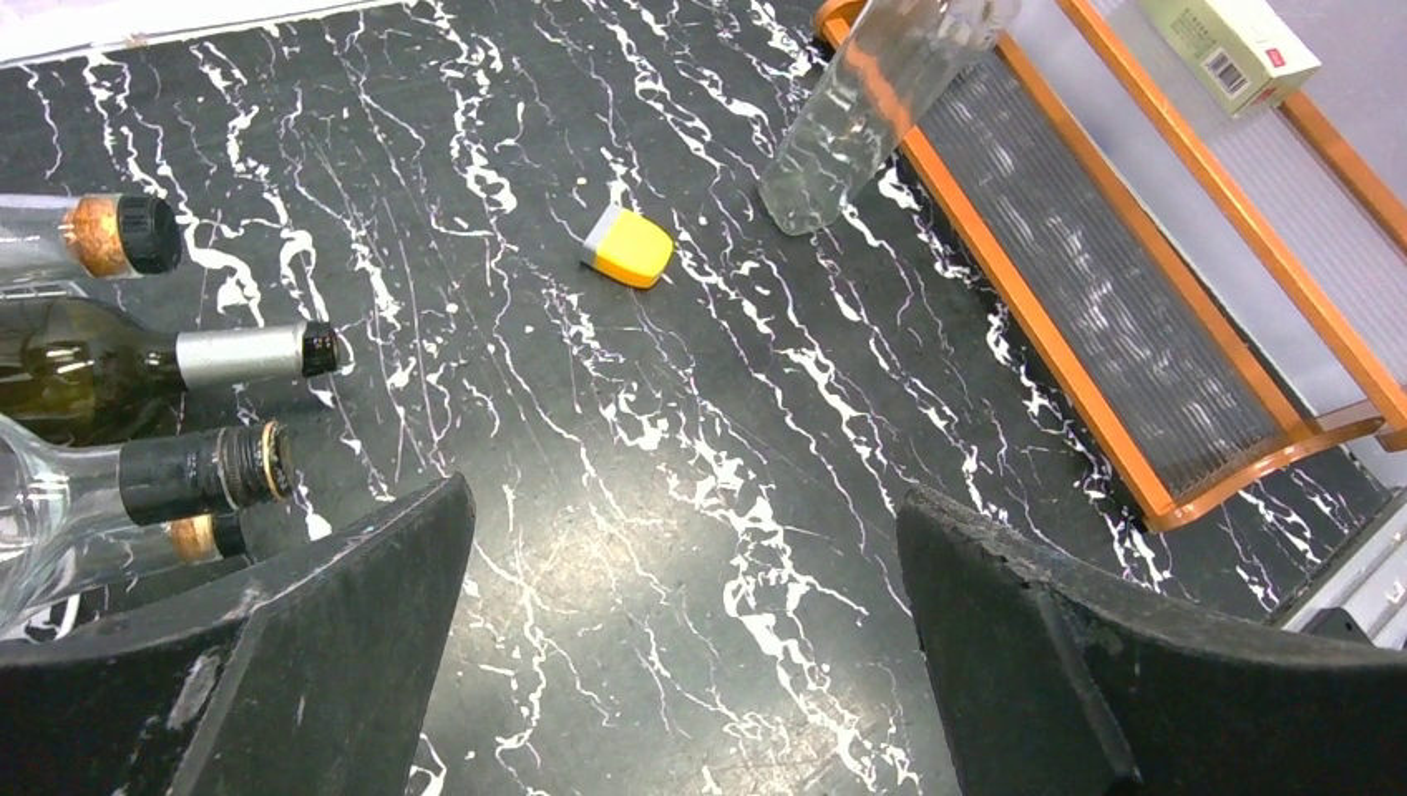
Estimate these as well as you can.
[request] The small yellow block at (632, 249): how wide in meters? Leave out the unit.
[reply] 0.05
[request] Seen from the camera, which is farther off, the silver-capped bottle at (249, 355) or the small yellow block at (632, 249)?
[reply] small yellow block
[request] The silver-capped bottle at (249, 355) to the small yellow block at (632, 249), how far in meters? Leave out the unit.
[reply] 0.23
